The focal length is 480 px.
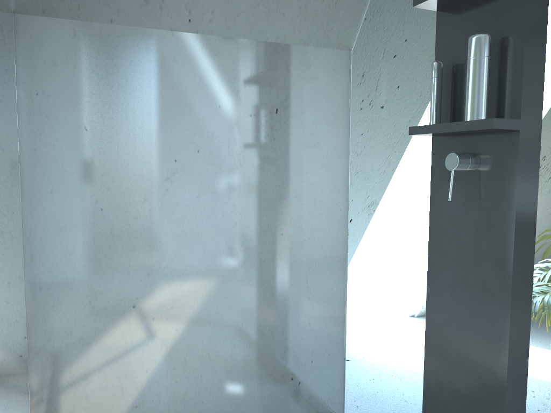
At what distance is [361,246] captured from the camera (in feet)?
5.18

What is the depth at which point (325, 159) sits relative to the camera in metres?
1.60

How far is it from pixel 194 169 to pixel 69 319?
552 millimetres

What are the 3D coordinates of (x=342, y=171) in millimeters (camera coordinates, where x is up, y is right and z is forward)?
(119, 229, 1630)

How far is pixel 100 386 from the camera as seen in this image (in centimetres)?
138

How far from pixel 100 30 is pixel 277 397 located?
4.13 ft

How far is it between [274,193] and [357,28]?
1.97ft

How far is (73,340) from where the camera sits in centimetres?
134

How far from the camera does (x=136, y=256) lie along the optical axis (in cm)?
139

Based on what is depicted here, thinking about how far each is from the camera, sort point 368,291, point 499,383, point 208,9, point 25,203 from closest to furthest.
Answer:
point 499,383 < point 25,203 < point 208,9 < point 368,291

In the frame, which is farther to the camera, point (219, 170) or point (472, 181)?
point (219, 170)

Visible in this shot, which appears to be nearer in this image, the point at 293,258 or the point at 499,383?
the point at 499,383

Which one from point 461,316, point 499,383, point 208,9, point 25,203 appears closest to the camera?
point 499,383

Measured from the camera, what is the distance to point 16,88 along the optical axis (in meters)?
1.24

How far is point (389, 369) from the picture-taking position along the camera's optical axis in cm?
145

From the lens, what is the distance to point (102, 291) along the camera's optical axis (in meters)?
1.36

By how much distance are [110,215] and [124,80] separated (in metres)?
0.38

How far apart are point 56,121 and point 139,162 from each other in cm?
24

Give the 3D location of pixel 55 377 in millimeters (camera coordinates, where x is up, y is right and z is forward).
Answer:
(-477, -615, 1331)

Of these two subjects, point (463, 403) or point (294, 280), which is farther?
point (294, 280)

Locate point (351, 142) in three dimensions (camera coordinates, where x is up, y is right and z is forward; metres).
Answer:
(0.22, 0.26, 1.62)

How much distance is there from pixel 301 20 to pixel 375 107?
0.35 meters

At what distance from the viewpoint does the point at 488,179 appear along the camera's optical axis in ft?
3.31
